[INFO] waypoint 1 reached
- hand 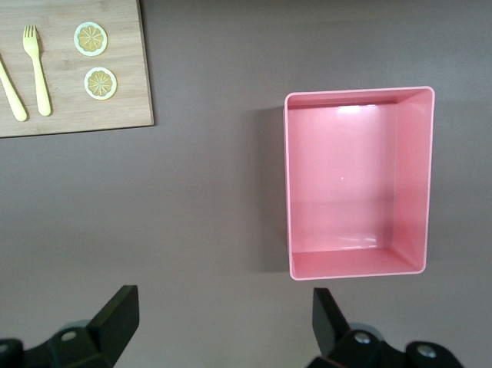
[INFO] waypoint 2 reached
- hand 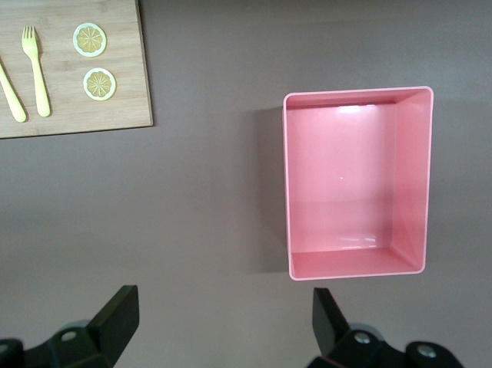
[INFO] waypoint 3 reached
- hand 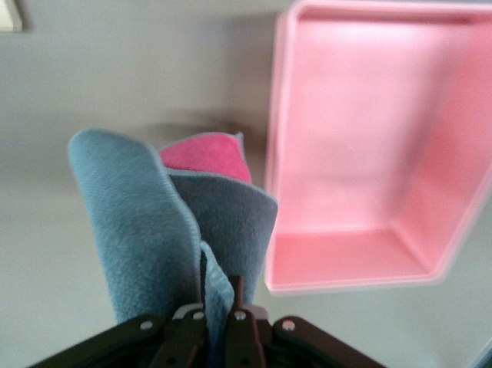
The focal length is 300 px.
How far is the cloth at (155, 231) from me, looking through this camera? 6.1 inches
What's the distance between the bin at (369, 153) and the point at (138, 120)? 11.8 inches
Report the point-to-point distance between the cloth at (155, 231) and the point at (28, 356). 24.8 inches
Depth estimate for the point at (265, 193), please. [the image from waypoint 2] 23.6 inches
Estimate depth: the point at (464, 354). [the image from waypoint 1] 25.9 inches
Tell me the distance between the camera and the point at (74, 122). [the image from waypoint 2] 22.3 inches
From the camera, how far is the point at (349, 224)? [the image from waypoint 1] 23.9 inches
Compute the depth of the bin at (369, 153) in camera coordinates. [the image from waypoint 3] 15.9 inches
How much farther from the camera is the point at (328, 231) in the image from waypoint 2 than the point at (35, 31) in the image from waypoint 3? 12.4 inches
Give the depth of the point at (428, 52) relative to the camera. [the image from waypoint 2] 21.8 inches
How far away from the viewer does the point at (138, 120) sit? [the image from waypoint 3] 13.8 inches
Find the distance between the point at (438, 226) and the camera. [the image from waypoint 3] 15.5 inches
